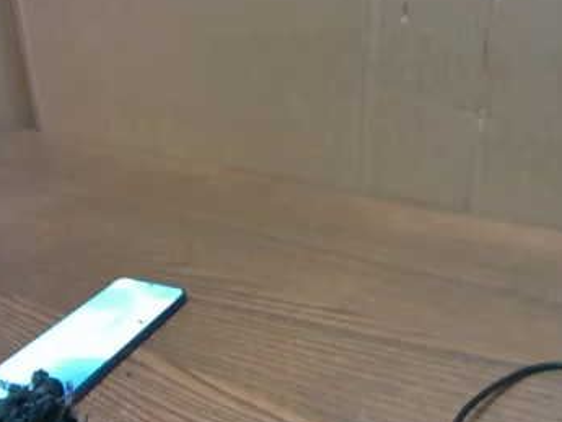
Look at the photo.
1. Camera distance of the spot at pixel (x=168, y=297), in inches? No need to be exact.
About 19 in
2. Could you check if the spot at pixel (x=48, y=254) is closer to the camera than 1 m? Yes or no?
Yes
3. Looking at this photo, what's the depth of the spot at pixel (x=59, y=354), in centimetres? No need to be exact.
About 42 cm
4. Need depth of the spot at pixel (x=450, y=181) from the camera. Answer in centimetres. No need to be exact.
About 62 cm
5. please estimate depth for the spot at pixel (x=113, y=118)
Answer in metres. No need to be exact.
About 0.92 m
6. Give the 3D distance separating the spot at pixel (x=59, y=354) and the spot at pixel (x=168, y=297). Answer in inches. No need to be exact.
About 4 in
